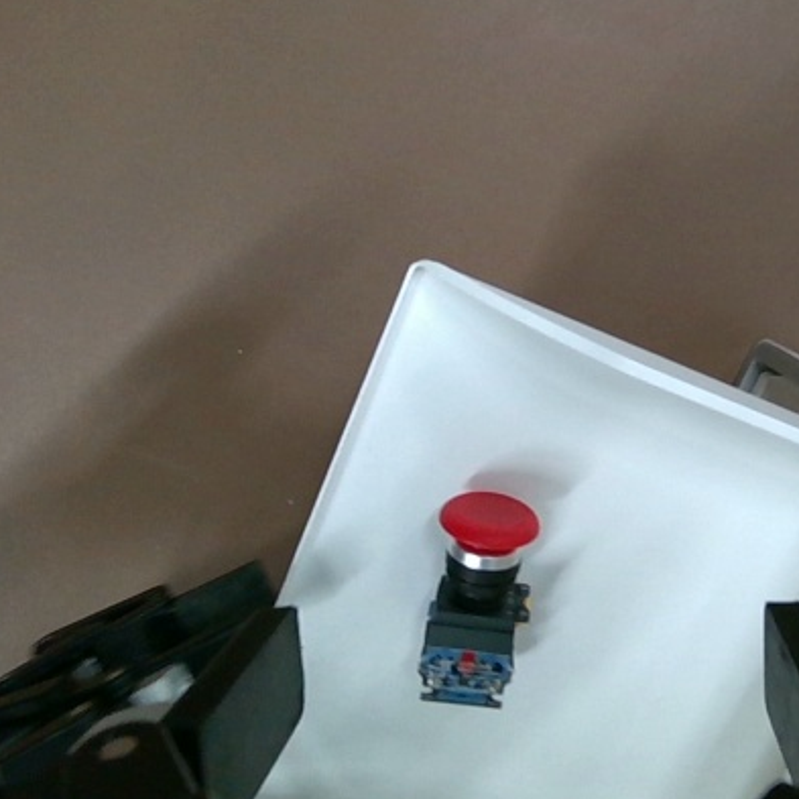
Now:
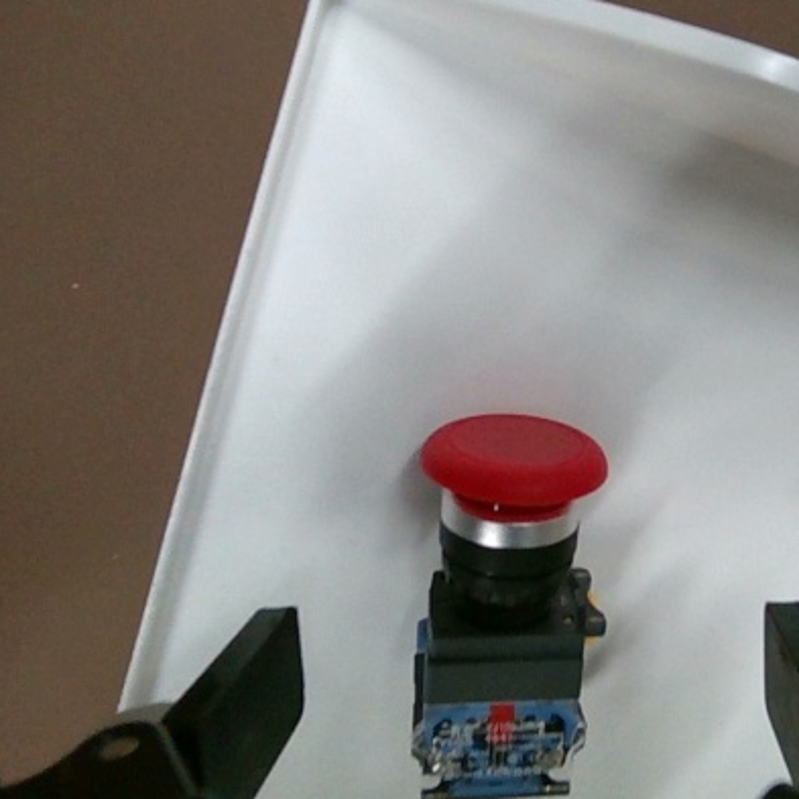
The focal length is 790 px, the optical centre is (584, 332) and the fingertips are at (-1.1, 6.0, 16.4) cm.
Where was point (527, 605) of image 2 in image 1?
[487, 600]
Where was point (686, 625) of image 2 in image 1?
[587, 625]
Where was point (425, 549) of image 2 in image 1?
[439, 563]
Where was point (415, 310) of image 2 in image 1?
[450, 438]
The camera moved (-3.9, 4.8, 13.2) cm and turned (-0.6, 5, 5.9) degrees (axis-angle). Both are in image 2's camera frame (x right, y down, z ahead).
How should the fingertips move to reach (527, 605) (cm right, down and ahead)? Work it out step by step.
Match in image 1: (487, 600)
Lens distortion: small
With the camera's turn undone = (487, 600) rotated by (0.6, -5, -5.9) degrees = (445, 606)
Shift in x = 445 - 527 = -82 px
Pixels from centre = 445 - 584 = -139 px
Depth = (focal length * move right - pixels from centre * move ahead) / shift = (790 * (-3.9) - (-139) * 13.2) / (-82) = (-3081 - (-1834.8)) / (-82) = -1246.2 / (-82) = 15.2 cm
Right of the camera = (x - centre x) * depth / focal length = (527 - 584) * 15.2 / 790 = -1.1 cm
Down from the camera = (y - centre y) * depth / focal length = (605 - 332) * 15.2 / 790 = 5.3 cm
From the fingertips = (right, down, depth) - fingertips = (-1.1, 5.3, 15.2) - (-1.1, 6.0, 16.4) = (0.0, -0.7, -1.2) cm
Would the fingertips close on that exact spot? yes
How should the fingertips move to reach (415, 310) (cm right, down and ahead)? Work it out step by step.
Match in image 1: (450, 438)
Lens distortion: small
With the camera's turn undone = (450, 438) rotated by (0.6, -5, -5.9) degrees = (390, 448)
Shift in y = 448 - 310 = 138 px
Pixels from centre = 448 - 332 = 116 px
Depth = (focal length * move down - pixels from centre * move ahead) / shift = (790 * 4.8 - 116 * 13.2) / 138 = (3792 - 1531.2) / 138 = 2260.8 / 138 = 16.4 cm
Right of the camera = (x - centre x) * depth / focal length = (415 - 584) * 16.4 / 790 = -3.5 cm
Down from the camera = (y - centre y) * depth / focal length = (310 - 332) * 16.4 / 790 = -0.5 cm
From the fingertips = (right, down, depth) - fingertips = (-3.5, -0.5, 16.4) - (-1.1, 6.0, 16.4) = (-2.4, -6.5, 0.0) cm
Would the fingertips close on that exact spot? no
